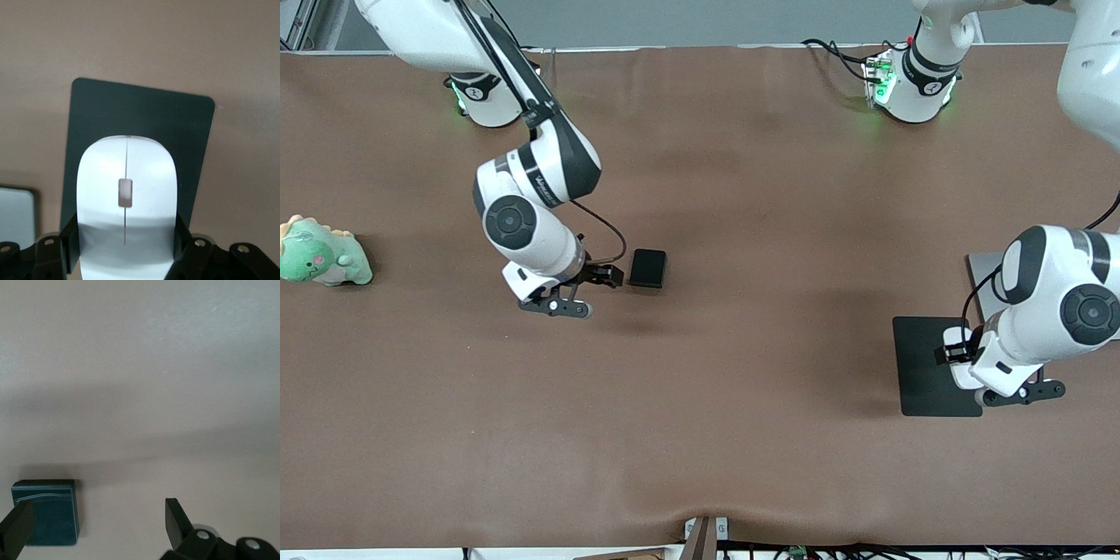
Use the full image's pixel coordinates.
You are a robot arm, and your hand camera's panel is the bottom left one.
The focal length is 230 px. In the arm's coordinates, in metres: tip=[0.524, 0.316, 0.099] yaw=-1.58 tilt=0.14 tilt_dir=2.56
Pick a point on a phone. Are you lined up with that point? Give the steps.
Phone: at (45, 512)
Spot straight below the gripper: (109, 453)
Offset right in the picture ≈ -0.073 m
Offset up in the picture ≈ -0.066 m
Picture right, in the arm's axes = (cos(yaw), sin(yaw)) = (cos(-1.58), sin(-1.58)) = (-0.009, -1.000)
Picture up, in the arm's axes = (-sin(yaw), cos(yaw)) = (1.000, -0.009)
Move = offset right · picture right + offset up · picture up = -0.073 · (-0.009, -1.000) + (-0.066) · (1.000, -0.009) = (-0.065, 0.074) m
Goal = tip + move = (0.524, 0.316) + (-0.065, 0.074) = (0.459, 0.390) m
Distance to move = √((-0.065)² + 0.074²) = 0.098 m
Lined up (within 0.02 m)? 0.098 ≥ 0.02, so no
